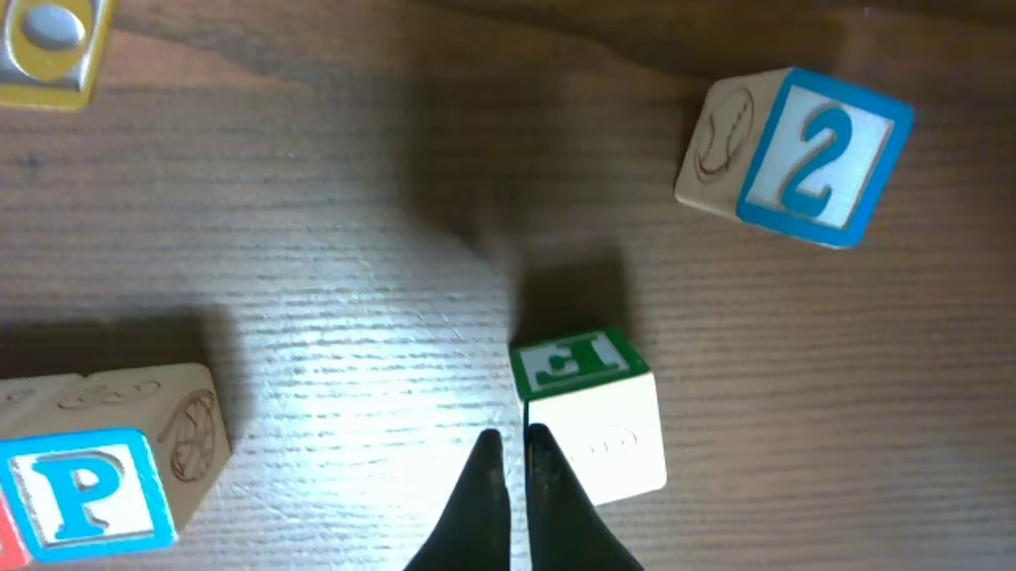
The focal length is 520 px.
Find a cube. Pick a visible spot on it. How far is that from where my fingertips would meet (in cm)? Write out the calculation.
Where the fingertips would meet: pixel (502, 472), depth ≈ 9.5 cm
Cube: pixel (799, 140), depth ≈ 9.9 cm
Ahead = object depth − fingertip depth = 9.9 − 9.5 = 0.4 cm
Right of the fingertips ≈ 5.7 cm
Down from the fingertips ≈ -6.2 cm
Total distance = √(ahead² + right² + down²) = √(0.4² + 5.7² + (-6.2)²) = 8.4 cm
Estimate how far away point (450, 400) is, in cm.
14.0
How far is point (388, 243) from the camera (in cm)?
12.6
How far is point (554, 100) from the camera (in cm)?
12.1
